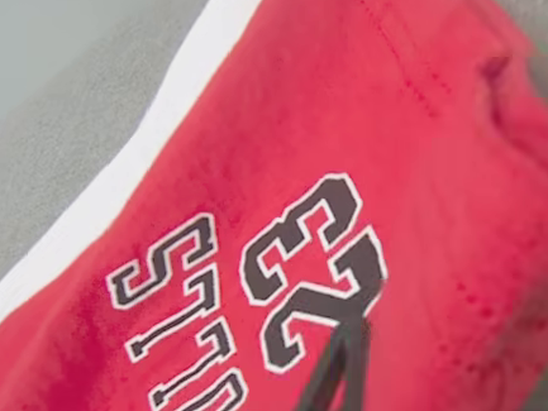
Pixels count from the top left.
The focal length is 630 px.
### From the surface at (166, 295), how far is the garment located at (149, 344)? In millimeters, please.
~12 mm

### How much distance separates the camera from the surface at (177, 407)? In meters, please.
The depth is 0.14 m.

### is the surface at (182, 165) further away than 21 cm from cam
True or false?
false

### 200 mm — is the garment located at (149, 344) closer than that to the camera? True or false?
true

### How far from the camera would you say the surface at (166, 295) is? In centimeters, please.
That's 16 cm.

